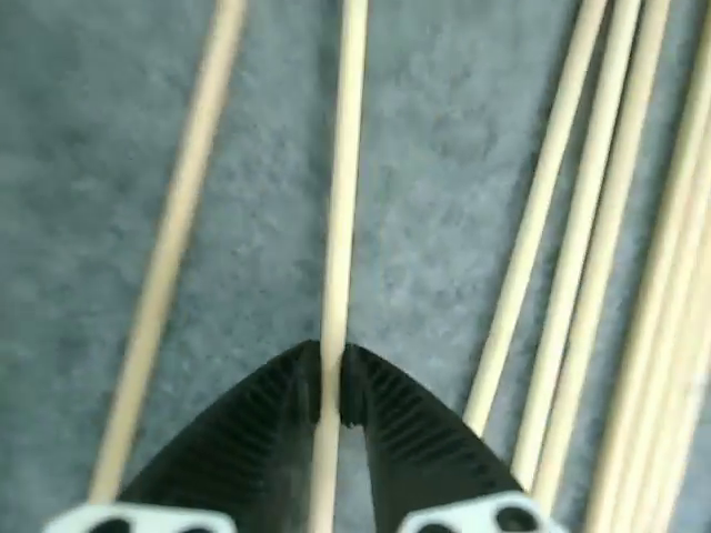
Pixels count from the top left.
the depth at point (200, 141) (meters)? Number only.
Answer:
0.146
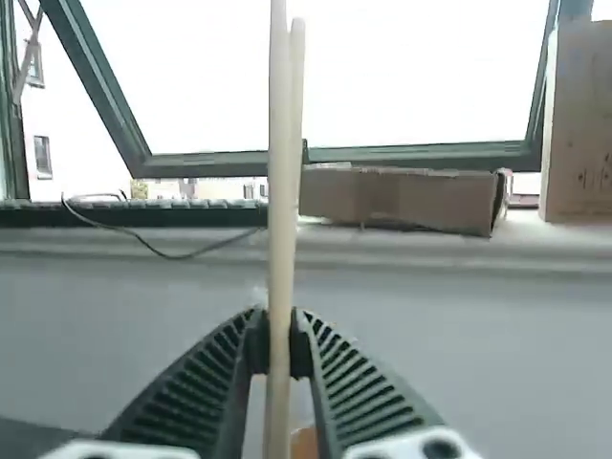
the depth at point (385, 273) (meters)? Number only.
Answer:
0.423
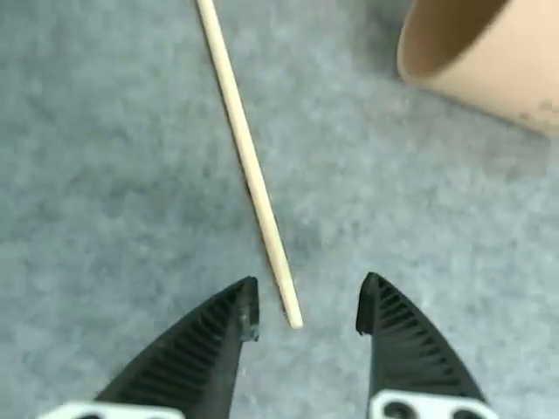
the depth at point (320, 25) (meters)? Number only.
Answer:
0.201
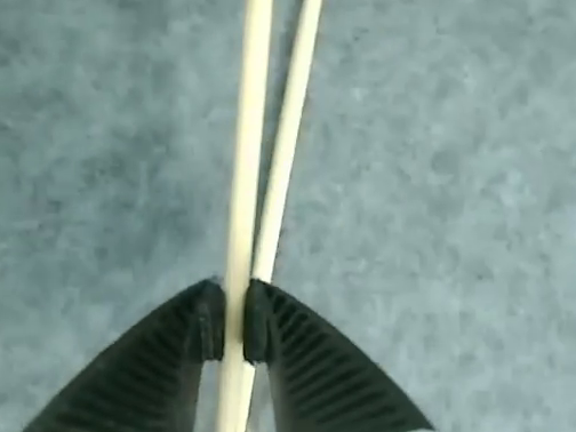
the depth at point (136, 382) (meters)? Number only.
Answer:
0.092
